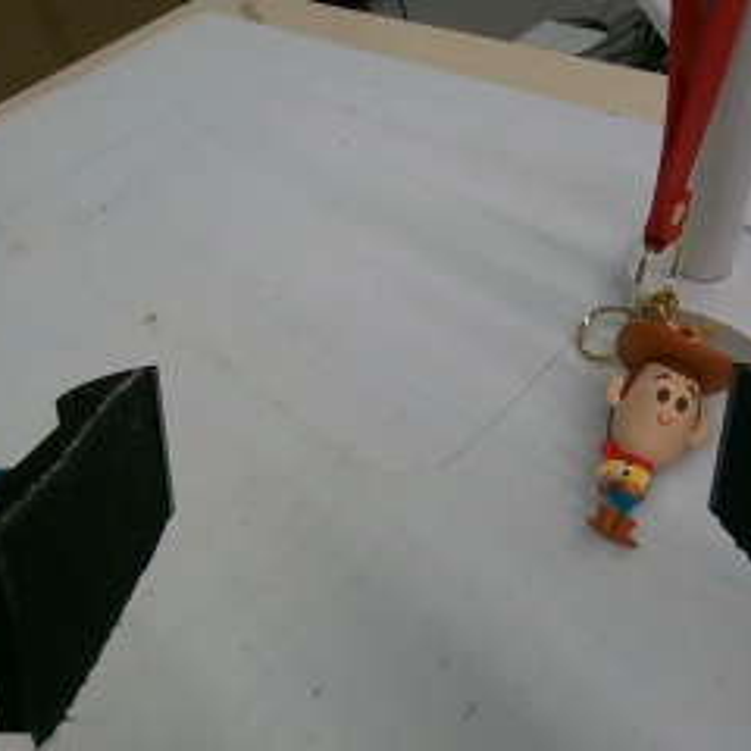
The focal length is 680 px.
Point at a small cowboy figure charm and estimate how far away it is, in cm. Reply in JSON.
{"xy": [680, 370], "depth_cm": 21.4}
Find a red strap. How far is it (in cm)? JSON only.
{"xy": [689, 114], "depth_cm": 18.9}
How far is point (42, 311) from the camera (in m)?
0.342
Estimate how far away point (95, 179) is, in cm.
42.2
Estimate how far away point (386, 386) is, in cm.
26.5
